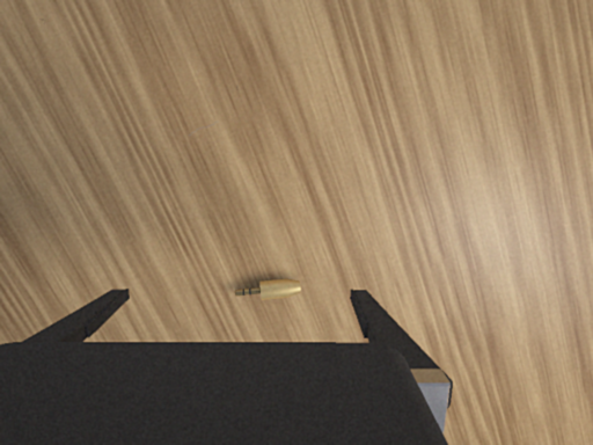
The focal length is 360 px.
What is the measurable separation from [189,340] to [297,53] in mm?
163

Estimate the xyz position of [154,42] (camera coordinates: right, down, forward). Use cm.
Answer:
(-6.6, -8.4, 16.5)

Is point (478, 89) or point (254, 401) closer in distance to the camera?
point (254, 401)

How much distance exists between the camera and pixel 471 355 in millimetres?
220

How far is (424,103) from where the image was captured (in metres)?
0.181

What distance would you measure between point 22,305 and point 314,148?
17.6cm

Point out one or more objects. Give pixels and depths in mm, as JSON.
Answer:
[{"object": "plug", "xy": [273, 289], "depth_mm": 188}]

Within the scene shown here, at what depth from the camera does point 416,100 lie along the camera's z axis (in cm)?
18.1

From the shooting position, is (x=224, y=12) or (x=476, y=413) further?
(x=476, y=413)

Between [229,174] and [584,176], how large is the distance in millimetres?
195

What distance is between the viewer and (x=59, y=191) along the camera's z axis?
17.7cm

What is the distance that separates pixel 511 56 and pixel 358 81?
79 millimetres

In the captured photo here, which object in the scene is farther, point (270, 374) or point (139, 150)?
point (139, 150)

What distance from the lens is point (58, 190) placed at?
0.177m

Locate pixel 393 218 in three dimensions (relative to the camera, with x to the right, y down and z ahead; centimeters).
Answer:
(5.3, -0.2, 19.5)

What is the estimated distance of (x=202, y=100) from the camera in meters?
0.173

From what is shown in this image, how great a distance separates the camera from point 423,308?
0.687 ft

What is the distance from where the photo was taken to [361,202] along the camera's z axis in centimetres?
19.1
